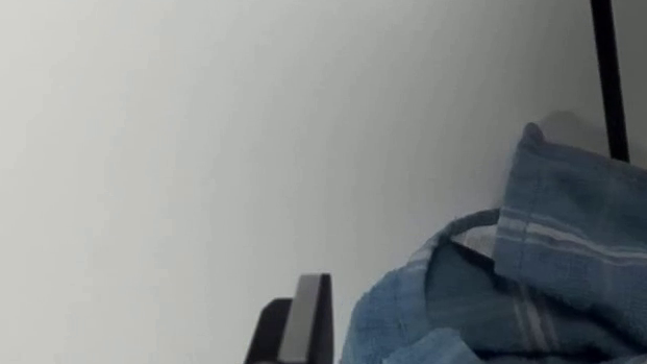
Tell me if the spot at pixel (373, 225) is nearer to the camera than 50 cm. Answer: Yes.
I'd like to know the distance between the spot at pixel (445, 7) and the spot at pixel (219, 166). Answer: 13.3 cm.
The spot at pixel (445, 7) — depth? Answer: 33.9 cm.
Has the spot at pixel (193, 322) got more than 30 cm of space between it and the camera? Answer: Yes.
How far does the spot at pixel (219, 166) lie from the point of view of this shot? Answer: 35.4 cm.
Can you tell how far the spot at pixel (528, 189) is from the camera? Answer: 30.1 cm.
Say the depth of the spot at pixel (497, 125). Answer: 33.5 cm.
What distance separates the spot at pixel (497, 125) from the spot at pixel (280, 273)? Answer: 12.6 cm.
